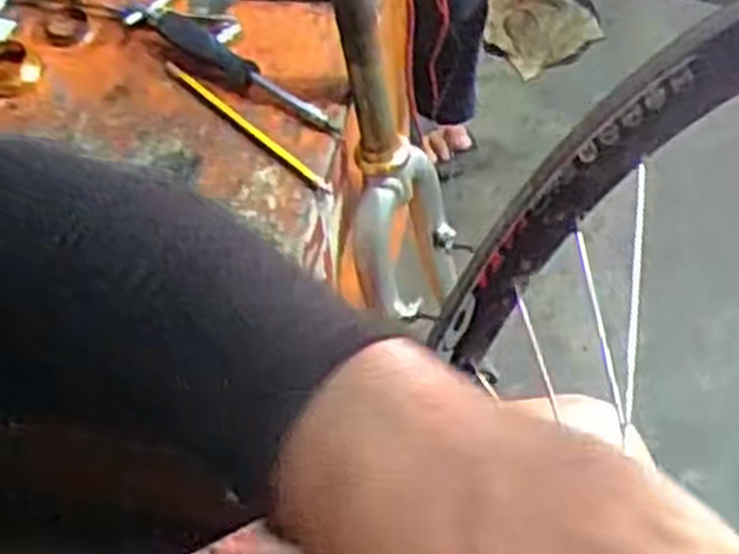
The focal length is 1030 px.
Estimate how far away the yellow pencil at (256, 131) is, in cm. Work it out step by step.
Edge pixels: (166, 63), (330, 193)
True size parallel to the image plane ~ 15.3 cm
Size in the image = sqrt((330 - 166)**2 + (193 - 63)**2) = 209 px
Distance = focal length * true size / size in the image = 1030 * 15.3 / 209 = 75.4 cm
